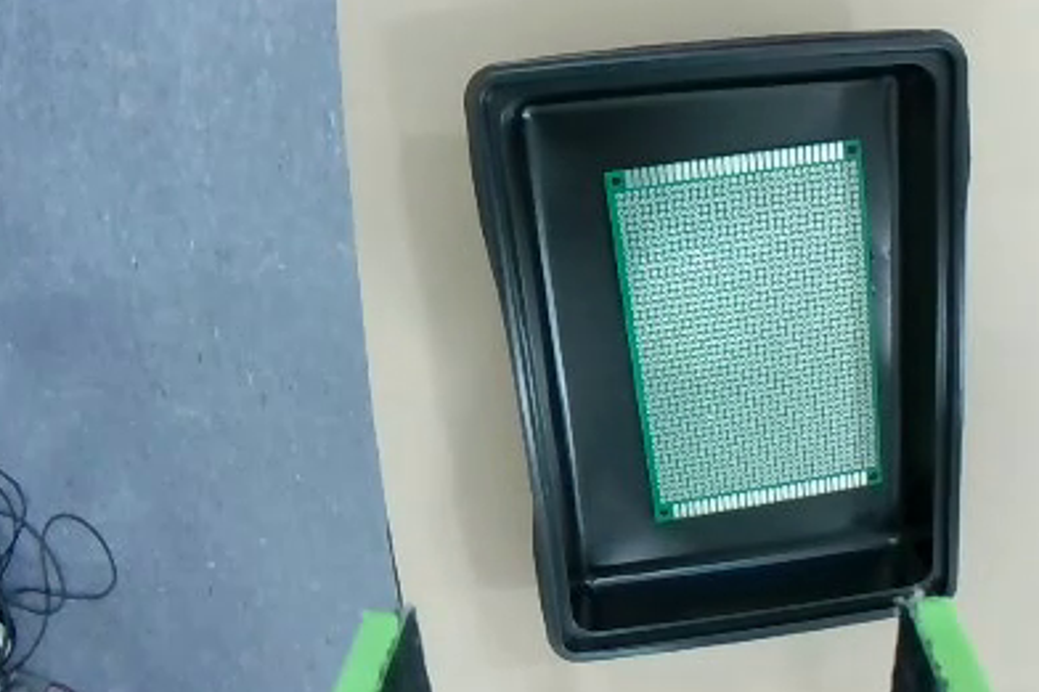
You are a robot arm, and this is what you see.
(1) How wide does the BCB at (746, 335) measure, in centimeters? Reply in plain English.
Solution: The real-world width of the BCB at (746, 335) is close to 7.9 cm.
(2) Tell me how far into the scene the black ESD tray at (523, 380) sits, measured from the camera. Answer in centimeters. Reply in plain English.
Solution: From the viewpoint of this photo, the black ESD tray at (523, 380) is 26.5 cm away.
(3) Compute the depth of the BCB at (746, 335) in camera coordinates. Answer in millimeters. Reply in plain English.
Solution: The BCB at (746, 335) is at a depth of 301 mm.
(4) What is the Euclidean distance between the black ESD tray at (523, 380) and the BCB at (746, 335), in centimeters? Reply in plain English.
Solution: The distance from the black ESD tray at (523, 380) to the BCB at (746, 335) is 7.6 cm.
